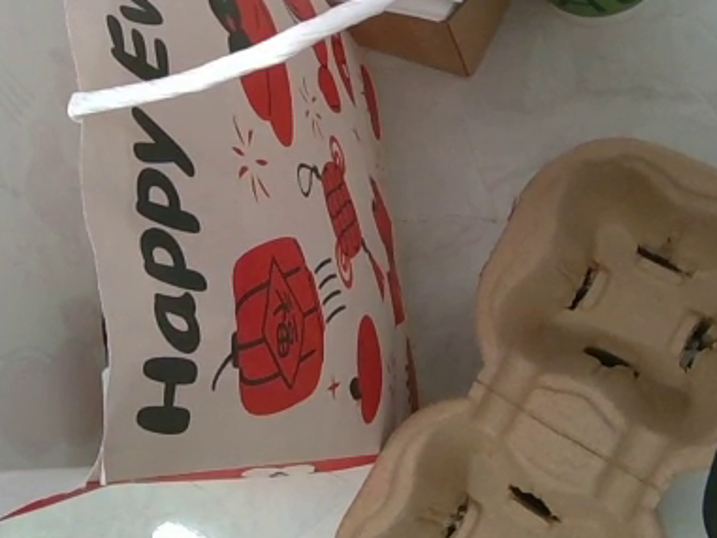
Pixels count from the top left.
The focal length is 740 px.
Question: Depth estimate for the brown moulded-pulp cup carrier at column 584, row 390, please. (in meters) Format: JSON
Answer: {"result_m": 0.264}

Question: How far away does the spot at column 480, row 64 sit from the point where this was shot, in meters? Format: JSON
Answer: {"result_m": 0.394}

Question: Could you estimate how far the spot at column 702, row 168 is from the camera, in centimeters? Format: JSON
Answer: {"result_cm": 26.4}

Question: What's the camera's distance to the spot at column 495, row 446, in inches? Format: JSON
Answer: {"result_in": 11.0}

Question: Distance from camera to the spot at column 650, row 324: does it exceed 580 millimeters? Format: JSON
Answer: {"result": false}

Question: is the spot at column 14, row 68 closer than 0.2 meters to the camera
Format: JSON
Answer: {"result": false}

